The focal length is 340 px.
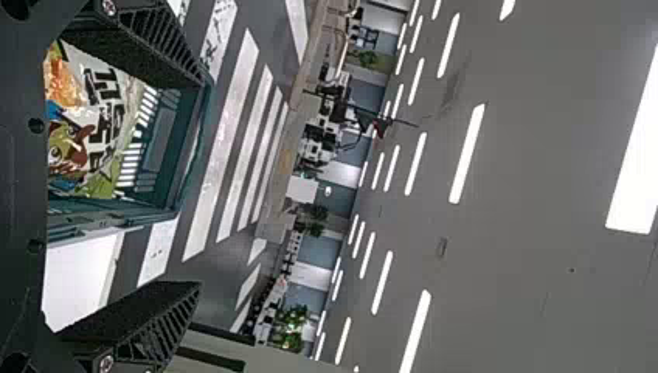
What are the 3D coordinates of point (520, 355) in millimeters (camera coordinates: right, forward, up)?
(1316, 2292, -1171)

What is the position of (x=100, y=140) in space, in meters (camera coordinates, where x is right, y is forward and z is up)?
(-0.229, 0.334, 0.044)

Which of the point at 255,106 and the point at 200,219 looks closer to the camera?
the point at 200,219

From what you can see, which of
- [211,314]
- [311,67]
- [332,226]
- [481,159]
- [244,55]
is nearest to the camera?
[244,55]

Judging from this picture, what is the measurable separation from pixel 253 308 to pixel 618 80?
9.118 metres

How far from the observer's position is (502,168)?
130.16 inches

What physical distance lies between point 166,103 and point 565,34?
352.8 cm

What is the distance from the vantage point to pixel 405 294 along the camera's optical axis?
5068 millimetres

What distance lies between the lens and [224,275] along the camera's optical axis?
4.979 metres

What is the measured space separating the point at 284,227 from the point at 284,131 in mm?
1955

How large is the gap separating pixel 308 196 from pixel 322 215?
20.322 ft

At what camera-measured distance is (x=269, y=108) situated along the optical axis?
4854 mm

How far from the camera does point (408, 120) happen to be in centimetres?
843.7

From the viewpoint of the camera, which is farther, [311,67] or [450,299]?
[311,67]

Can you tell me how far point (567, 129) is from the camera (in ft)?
8.197

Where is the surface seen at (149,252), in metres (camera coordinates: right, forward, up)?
(-1.301, 2.427, -0.491)

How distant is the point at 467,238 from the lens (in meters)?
3.592

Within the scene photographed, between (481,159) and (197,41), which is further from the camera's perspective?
(481,159)

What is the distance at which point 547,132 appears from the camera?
2.745m

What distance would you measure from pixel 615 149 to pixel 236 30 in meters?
2.876

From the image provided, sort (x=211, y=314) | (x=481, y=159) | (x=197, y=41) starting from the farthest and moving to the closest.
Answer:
(x=211, y=314) → (x=481, y=159) → (x=197, y=41)

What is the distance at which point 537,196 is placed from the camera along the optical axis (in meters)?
2.621

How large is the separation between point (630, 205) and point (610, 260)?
1.020 feet
